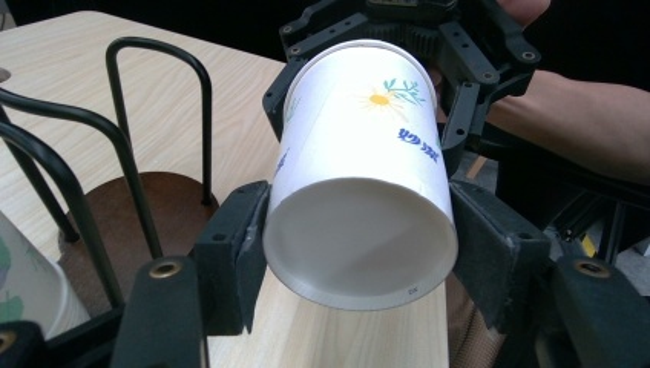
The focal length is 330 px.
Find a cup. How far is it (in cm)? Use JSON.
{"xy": [362, 241], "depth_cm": 8.1}
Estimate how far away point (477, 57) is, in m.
0.15
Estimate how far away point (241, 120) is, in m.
0.39
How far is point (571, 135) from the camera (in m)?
0.29
